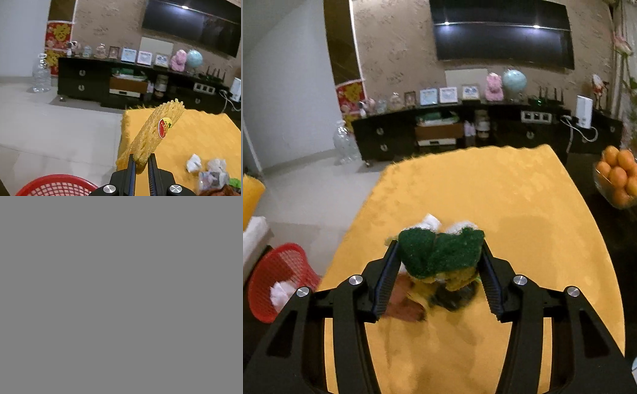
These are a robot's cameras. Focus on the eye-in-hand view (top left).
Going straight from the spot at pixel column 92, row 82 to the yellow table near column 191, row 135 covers 1083 mm.
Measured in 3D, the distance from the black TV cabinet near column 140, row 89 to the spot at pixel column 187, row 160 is 1151 mm.
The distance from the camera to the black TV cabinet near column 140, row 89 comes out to 1482 mm.
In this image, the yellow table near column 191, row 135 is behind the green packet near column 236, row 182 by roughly 236 mm.
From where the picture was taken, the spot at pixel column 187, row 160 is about 356 mm away.
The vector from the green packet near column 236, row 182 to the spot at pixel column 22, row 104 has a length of 1692 mm.
